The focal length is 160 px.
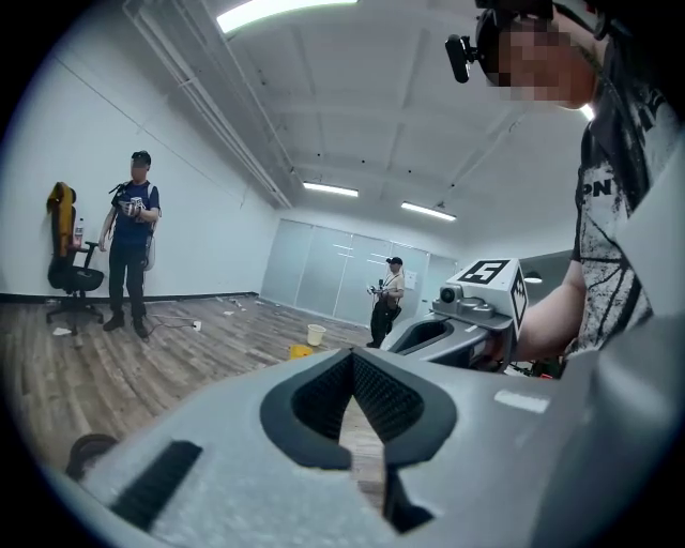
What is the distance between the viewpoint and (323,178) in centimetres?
409.3

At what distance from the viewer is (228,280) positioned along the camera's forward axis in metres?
3.273

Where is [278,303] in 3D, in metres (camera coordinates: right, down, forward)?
(-1.964, 0.953, 4.281)

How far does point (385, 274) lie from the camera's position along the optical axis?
170.52 inches

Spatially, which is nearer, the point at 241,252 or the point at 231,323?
the point at 231,323

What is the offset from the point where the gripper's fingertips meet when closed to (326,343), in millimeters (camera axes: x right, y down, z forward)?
(-371, 1174, 2433)

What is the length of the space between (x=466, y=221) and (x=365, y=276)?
3.552 meters

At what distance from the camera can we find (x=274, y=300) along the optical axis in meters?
4.304

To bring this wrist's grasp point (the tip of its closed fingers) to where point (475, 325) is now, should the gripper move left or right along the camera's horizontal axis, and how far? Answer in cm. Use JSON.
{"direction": "right", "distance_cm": 11.9}

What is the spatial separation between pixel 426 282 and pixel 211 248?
533.1cm

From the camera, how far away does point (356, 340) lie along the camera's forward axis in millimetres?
2962

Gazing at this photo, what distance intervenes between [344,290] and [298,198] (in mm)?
3096

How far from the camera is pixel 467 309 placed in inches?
5.89

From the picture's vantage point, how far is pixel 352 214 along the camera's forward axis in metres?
4.510

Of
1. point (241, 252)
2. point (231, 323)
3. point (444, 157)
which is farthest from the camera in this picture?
point (241, 252)

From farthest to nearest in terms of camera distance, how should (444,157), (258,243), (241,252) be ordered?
(258,243)
(241,252)
(444,157)

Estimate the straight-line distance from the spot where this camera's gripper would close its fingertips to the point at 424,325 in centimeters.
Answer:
9.9

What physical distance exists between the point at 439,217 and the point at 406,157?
7.496ft

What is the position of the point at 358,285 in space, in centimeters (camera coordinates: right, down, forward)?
(24.9, 42.1, 431.1)

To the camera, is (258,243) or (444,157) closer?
(444,157)

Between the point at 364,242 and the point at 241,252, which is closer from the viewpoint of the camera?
the point at 241,252

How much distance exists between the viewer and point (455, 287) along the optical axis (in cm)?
17.0

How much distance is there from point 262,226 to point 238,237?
937mm

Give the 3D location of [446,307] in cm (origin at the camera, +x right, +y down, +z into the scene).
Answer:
(11.9, 4.6, 17.6)

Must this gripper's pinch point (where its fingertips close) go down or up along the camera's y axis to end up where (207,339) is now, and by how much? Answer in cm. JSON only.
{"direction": "down", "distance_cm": 75.6}

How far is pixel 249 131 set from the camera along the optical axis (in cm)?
217.5

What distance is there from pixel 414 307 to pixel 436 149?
380.4cm
